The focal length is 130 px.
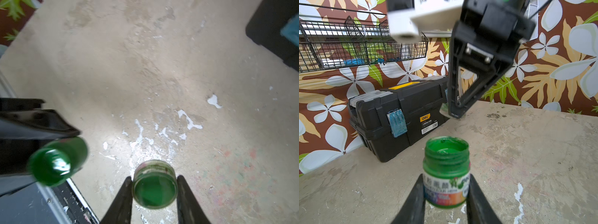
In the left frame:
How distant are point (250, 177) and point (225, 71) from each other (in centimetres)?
20.9

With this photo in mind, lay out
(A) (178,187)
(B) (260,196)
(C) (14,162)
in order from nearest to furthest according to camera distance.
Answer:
(A) (178,187) < (C) (14,162) < (B) (260,196)

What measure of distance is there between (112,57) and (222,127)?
0.308 m

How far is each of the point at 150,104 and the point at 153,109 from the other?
0.012 m

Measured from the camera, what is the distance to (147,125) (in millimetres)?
299

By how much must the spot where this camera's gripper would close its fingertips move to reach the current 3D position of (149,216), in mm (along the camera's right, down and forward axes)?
(-5, 170, 189)

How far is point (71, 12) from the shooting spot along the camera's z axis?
374mm

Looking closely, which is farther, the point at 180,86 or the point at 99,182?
the point at 99,182

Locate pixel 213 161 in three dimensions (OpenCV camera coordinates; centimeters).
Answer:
(13.6, 9.8, 26.2)

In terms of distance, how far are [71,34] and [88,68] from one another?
11.7 centimetres

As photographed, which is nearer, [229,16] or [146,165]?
[146,165]

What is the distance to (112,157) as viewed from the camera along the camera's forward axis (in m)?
0.314

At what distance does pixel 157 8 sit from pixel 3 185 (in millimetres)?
395

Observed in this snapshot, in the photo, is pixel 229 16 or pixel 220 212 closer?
pixel 220 212

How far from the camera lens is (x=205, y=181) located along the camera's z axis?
263 mm

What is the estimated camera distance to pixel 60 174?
0.332 ft

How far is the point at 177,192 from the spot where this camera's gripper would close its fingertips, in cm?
2.0

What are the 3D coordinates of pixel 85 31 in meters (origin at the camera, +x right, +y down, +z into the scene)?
(-0.179, -0.212, 0.358)

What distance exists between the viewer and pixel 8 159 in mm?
138

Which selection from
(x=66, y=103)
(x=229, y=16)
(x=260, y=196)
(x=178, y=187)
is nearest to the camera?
(x=178, y=187)

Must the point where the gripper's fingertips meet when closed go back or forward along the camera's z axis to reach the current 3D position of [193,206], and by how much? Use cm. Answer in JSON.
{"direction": "back", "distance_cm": 3.0}

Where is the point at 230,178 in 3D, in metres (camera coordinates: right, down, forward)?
(0.166, 0.127, 0.253)

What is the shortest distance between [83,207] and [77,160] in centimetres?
30.6

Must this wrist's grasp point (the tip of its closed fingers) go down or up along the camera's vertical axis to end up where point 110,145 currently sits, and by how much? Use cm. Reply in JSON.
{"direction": "down", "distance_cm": 2.7}

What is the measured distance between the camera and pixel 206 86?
0.276 metres

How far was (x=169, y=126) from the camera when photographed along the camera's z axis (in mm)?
288

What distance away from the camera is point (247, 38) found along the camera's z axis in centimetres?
26.4
